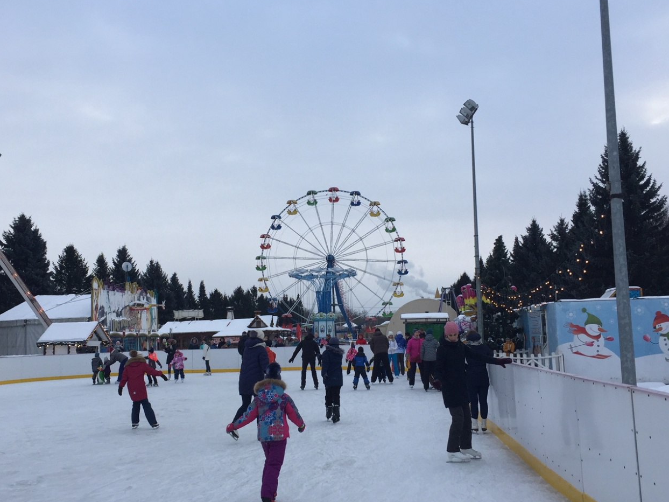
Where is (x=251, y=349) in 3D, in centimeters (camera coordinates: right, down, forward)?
(-119, 141, 954)

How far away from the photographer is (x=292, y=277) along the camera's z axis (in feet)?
136

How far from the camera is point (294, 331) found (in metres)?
67.6

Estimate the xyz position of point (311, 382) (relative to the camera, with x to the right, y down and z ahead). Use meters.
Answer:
(-0.78, 4.37, 22.38)

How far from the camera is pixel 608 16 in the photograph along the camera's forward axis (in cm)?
892

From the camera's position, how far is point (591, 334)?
63.2 ft

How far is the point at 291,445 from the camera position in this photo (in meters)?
9.27

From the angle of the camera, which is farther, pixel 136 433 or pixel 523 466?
pixel 136 433

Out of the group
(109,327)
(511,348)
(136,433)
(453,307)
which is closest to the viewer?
(136,433)

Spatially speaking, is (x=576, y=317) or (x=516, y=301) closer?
(x=576, y=317)

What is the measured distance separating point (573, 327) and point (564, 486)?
13788mm

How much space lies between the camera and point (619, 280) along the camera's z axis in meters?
7.97

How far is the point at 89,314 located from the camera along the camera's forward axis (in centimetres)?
4282

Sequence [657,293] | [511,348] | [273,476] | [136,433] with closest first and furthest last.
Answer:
[273,476] < [136,433] < [511,348] < [657,293]

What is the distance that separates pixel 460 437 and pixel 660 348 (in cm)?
1323

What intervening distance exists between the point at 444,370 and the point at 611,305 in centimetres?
1311

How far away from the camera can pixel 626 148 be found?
3446 centimetres

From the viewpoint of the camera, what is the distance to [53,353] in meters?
36.1

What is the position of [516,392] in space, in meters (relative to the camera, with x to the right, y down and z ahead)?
(2.38, 1.85, 8.90)

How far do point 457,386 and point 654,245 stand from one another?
28.7 m

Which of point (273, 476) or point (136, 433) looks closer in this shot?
point (273, 476)

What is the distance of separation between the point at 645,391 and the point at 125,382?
845 centimetres

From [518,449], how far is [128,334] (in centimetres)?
3895
